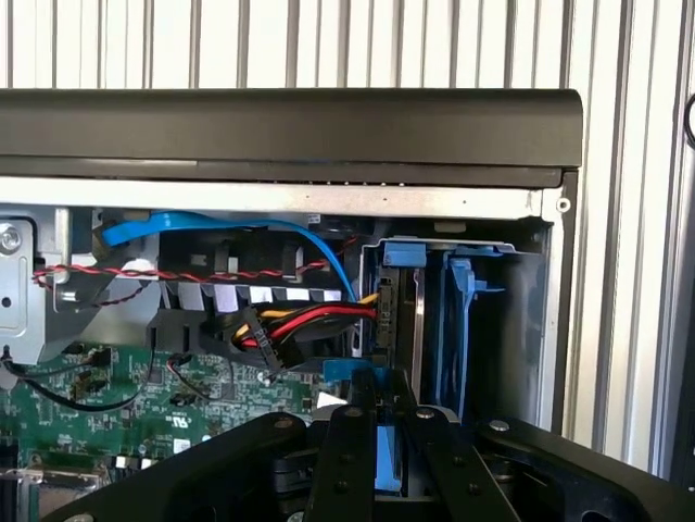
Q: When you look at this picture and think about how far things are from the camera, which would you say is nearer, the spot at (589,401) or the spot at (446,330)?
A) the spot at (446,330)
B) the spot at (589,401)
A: A) the spot at (446,330)
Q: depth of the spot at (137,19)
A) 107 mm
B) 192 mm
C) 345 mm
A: C) 345 mm
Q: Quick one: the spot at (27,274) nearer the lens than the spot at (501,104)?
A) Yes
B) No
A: B) No
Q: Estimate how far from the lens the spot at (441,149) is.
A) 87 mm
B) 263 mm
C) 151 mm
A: C) 151 mm
